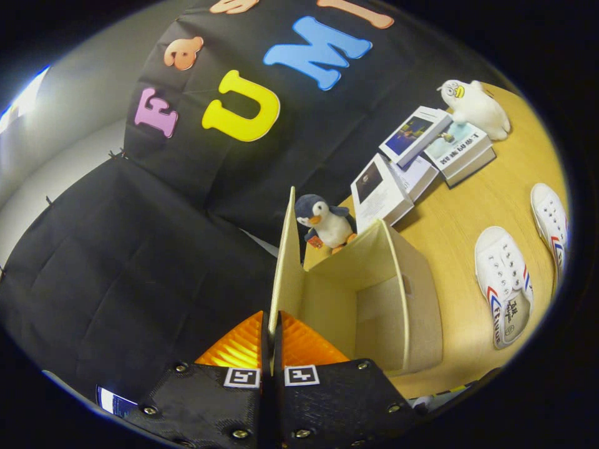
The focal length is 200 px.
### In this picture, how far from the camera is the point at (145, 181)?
904 mm.

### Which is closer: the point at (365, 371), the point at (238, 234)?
The point at (365, 371).

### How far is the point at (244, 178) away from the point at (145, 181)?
612 mm.

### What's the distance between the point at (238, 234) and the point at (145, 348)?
830 mm.

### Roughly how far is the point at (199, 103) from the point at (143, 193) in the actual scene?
622 mm.

